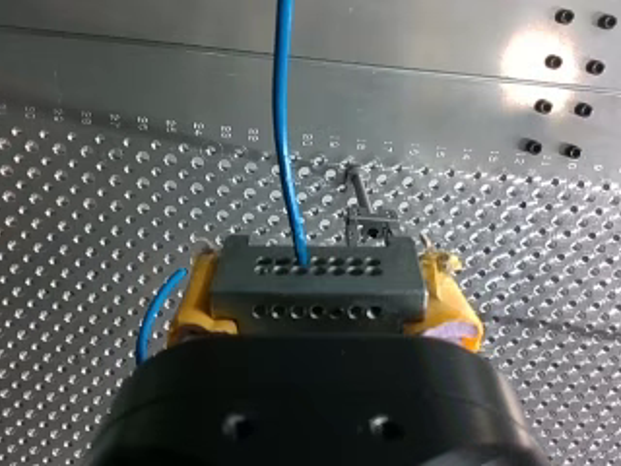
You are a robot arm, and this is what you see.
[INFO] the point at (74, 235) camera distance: 46 cm
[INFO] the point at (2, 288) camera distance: 47 cm
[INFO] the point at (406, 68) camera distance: 42 cm
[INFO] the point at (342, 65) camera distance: 42 cm
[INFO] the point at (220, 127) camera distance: 43 cm
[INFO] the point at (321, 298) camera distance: 12 cm
